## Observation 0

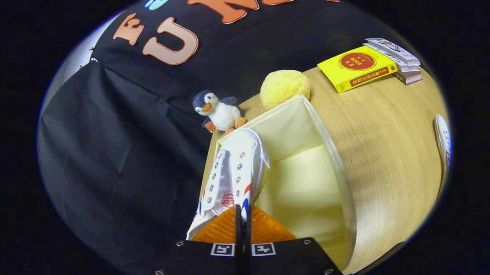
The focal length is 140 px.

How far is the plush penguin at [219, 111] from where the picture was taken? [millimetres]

531 millimeters

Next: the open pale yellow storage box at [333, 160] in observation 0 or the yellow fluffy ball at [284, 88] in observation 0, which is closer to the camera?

the open pale yellow storage box

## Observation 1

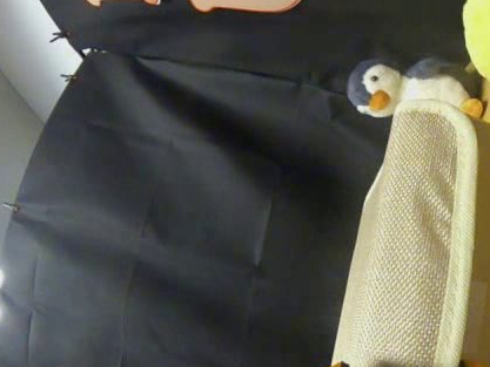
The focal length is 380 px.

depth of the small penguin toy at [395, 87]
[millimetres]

537 millimeters

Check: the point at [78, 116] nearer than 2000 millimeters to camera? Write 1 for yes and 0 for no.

1

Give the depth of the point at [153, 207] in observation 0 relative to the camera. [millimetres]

605 millimeters

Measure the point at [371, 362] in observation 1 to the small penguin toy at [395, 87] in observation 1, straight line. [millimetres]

513 millimeters

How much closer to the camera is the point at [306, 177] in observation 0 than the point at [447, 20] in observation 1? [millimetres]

366 millimeters

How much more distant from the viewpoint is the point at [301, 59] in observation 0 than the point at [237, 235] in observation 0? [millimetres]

444 millimeters

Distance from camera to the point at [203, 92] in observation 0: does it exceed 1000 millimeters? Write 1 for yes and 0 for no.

0

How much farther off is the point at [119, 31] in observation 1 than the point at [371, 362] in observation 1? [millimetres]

1004 millimeters

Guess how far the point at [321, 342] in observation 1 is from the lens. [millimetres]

938 millimeters

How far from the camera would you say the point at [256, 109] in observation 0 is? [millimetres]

593 millimeters

